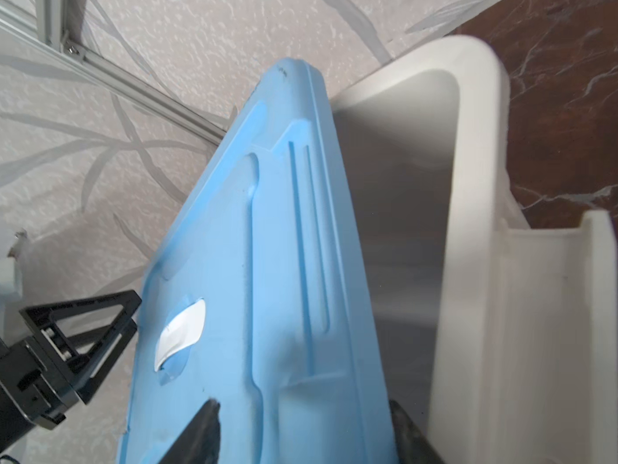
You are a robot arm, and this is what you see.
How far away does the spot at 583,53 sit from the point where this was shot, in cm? around 24.8 centimeters
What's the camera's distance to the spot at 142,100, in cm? around 58.9 centimeters
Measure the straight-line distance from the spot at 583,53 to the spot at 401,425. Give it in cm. around 31.1 centimeters
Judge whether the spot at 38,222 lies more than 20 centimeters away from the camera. yes
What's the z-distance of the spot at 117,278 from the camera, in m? around 0.546 meters
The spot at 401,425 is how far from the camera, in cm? around 7.9 centimeters
